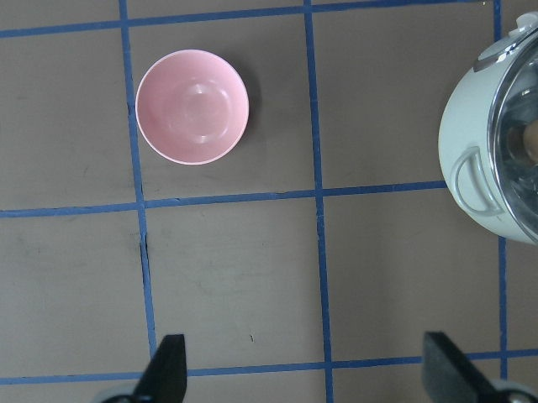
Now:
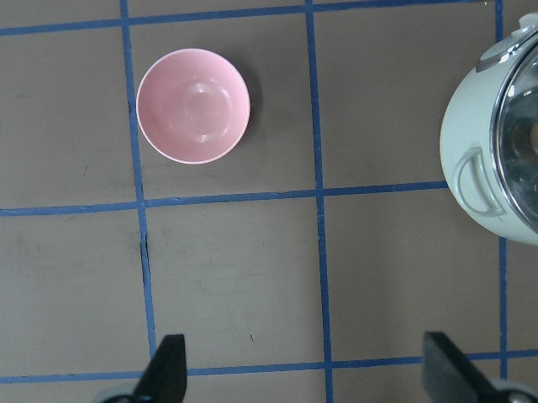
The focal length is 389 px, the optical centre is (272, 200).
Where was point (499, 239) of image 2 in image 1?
[499, 239]
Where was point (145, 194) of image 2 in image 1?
[145, 195]
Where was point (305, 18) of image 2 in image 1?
[304, 18]
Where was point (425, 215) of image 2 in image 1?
[424, 215]
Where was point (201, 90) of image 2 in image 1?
[200, 91]
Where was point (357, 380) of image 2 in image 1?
[357, 380]
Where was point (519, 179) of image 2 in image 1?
[519, 178]
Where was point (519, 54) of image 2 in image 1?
[516, 54]
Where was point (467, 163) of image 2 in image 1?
[465, 162]
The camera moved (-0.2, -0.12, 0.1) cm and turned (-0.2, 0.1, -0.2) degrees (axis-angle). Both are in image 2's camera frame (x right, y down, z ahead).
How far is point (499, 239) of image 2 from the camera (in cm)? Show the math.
In image 1: (499, 239)
Lens distortion: small
With the camera's turn undone = (499, 239) rotated by (0.2, -0.1, 0.2) degrees = (498, 238)
Shift in x = 498 − 499 = -1 px, too small to triangulate
Estimated depth ≈ 51.8 cm
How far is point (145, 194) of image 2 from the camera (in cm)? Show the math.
In image 1: (145, 195)
Lens distortion: small
With the camera's turn undone = (145, 195) rotated by (0.2, -0.1, 0.2) degrees = (144, 193)
Shift in x = 144 − 145 = -1 px, too small to triangulate
Estimated depth ≈ 52.2 cm
